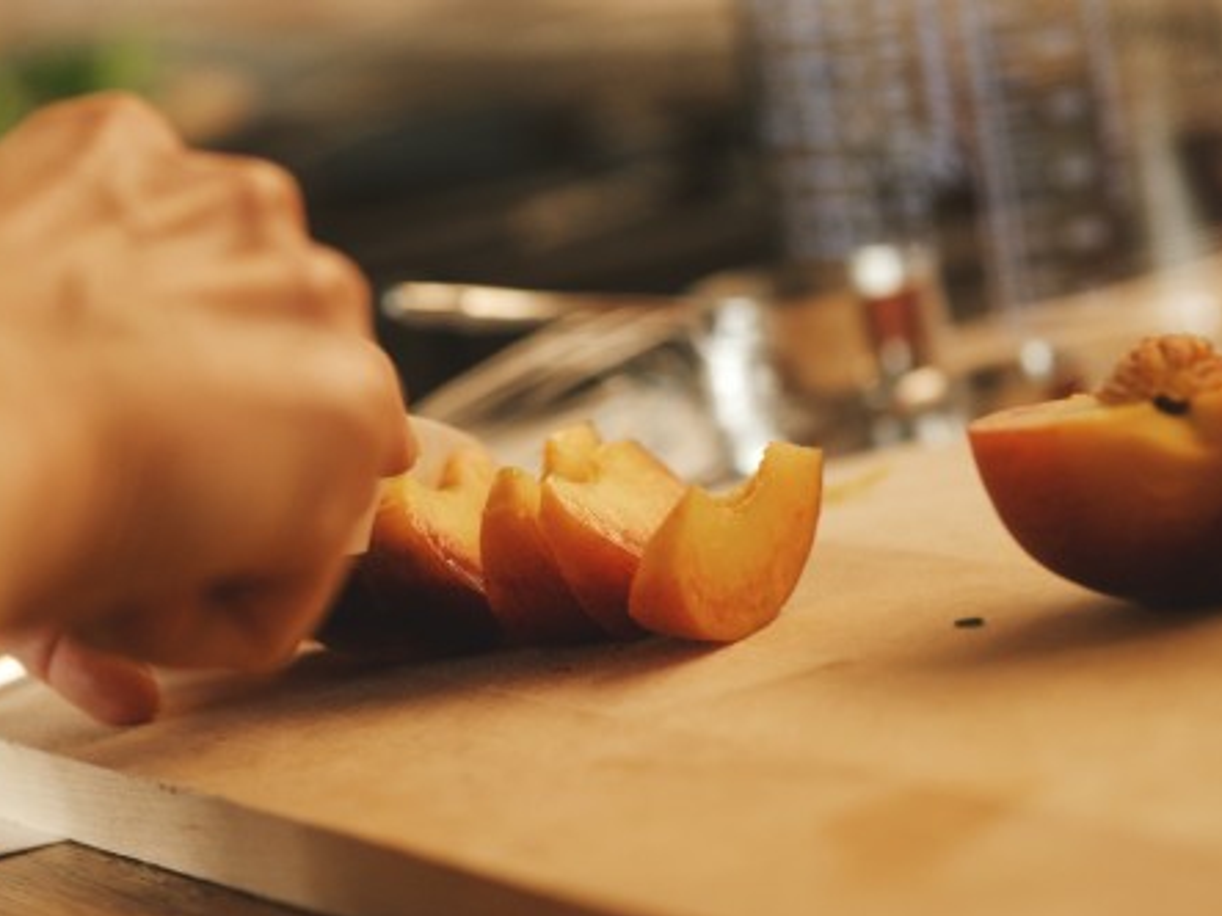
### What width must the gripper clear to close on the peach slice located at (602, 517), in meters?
0.027 meters

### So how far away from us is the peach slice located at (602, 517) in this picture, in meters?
0.757 meters

